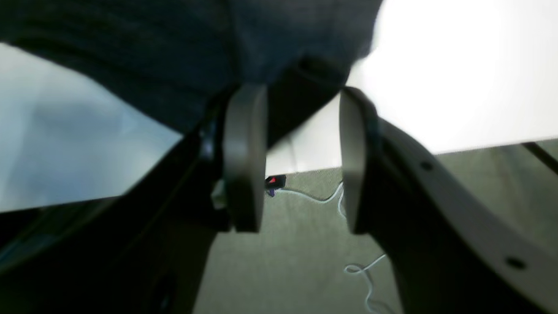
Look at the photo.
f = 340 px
**Question:** How big is the depth gap between the point at <126, 159> and the point at <176, 70>? [cm]
**Answer:** 4.2 cm.

**Question:** What's the depth of the point at <440, 5> in this frame? [cm]
**Answer:** 14.8 cm.

**Question:** Tell me how far into the scene the point at <282, 96> sits, measured from the camera. [cm]
**Answer:** 15.5 cm.

**Question:** From the point at <176, 70>, how far is the point at <323, 43>? [cm]
**Answer:** 6.9 cm.

**Question:** Which is more close to camera, the point at <323, 43> or the point at <290, 131>?
**Answer:** The point at <323, 43>.

**Question:** Depth reading at the point at <331, 153>? [cm]
**Answer:** 18.9 cm.

